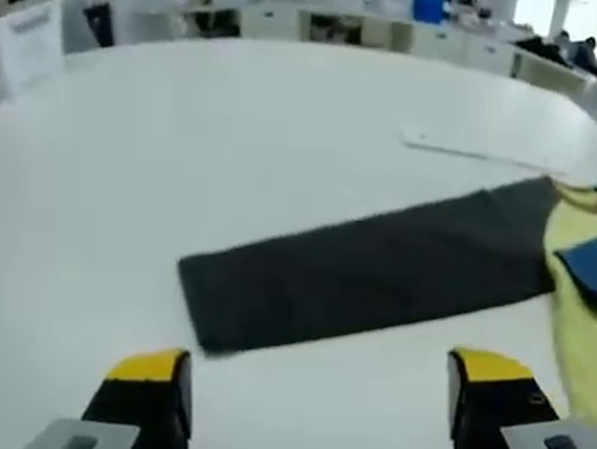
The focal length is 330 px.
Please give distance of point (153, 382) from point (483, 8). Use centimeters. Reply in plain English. Point (153, 382) and point (483, 8) sit about 607.3 centimeters from each other.
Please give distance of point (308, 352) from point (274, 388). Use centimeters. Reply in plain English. Point (308, 352) and point (274, 388) sit about 3.2 centimeters from each other.
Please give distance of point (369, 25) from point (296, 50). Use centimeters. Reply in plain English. Point (369, 25) and point (296, 50) sit about 388.9 centimeters from each other.
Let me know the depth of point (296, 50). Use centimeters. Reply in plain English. Point (296, 50) appears at a camera distance of 76.1 centimeters.
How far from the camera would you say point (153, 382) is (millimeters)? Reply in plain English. Looking through the camera, point (153, 382) is about 84 millimeters away.
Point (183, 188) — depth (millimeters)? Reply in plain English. Point (183, 188) lies at roughly 313 millimeters from the camera.
